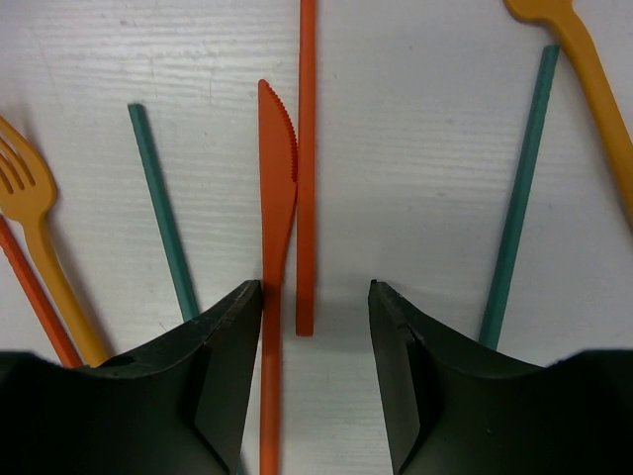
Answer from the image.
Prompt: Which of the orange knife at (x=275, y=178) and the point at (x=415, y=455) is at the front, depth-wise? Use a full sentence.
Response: Measured from the camera, the closer of the orange knife at (x=275, y=178) and the point at (x=415, y=455) is the point at (x=415, y=455).

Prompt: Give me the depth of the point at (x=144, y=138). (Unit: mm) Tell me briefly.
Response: The point at (x=144, y=138) is at a depth of 140 millimetres.

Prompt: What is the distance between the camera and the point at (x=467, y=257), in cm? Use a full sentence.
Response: Along the camera's viewing axis, the point at (x=467, y=257) is 14.7 centimetres out.

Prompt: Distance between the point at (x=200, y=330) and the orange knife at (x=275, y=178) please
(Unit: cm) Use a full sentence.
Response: The orange knife at (x=275, y=178) lies at a distance from the point at (x=200, y=330) of about 6.6 centimetres.

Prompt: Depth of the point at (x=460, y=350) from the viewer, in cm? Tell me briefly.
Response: The point at (x=460, y=350) sits 8.0 centimetres from the camera.

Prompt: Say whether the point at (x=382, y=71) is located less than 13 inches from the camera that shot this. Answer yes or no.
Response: Yes.

